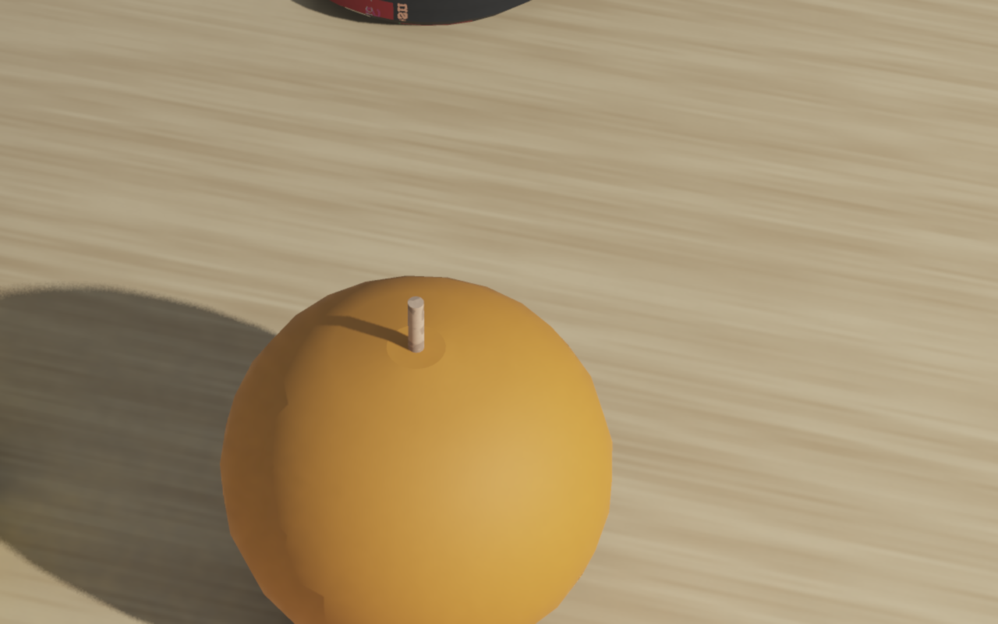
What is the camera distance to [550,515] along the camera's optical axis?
368 mm

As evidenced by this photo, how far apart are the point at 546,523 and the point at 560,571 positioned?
0.037 ft

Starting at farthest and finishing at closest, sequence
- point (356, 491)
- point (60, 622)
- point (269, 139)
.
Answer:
point (269, 139) > point (60, 622) > point (356, 491)

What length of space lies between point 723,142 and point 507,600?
0.501ft

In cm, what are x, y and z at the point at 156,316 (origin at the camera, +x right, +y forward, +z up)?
(-6.6, 45.5, -0.1)

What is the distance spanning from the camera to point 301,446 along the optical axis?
36.5 cm

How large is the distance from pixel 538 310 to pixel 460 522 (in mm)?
103

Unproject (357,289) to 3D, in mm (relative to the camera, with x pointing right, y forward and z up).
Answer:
(-23, 385, 4)

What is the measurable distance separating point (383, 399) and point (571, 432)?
31 mm

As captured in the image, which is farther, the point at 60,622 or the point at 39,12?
the point at 39,12

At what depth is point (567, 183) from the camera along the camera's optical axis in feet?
1.58

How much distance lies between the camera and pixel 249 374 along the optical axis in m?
0.39

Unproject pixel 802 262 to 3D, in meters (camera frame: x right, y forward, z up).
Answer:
(0.060, 0.468, 0.010)

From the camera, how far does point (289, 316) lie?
1.494 feet

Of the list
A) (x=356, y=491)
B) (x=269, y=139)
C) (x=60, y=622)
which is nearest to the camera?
(x=356, y=491)

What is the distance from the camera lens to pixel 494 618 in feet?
1.22

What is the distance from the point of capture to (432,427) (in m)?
0.36

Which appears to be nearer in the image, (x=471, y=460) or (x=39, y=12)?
(x=471, y=460)

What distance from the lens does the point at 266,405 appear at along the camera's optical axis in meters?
0.37

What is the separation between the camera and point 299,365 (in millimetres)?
372

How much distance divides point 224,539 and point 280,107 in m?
0.12

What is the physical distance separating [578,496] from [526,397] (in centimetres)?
1.8

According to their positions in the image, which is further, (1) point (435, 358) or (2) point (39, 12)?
(2) point (39, 12)
